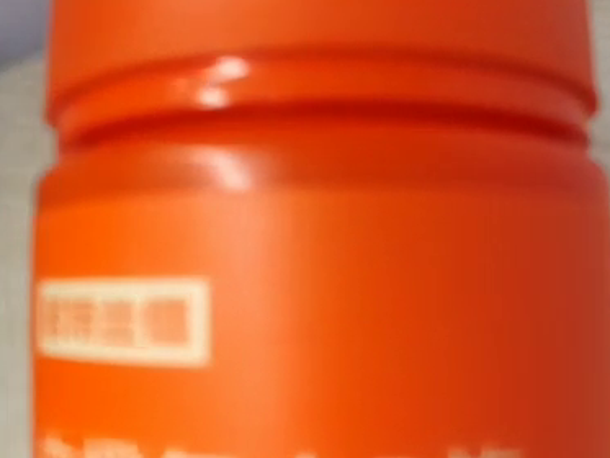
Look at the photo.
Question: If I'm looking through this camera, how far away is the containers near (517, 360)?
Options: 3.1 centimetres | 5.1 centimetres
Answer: 5.1 centimetres

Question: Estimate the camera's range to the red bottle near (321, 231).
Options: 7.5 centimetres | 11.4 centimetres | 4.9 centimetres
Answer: 4.9 centimetres

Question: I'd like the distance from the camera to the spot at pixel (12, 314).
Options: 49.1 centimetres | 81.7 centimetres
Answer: 49.1 centimetres

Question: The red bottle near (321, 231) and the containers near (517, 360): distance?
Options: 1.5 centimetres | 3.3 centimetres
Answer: 1.5 centimetres

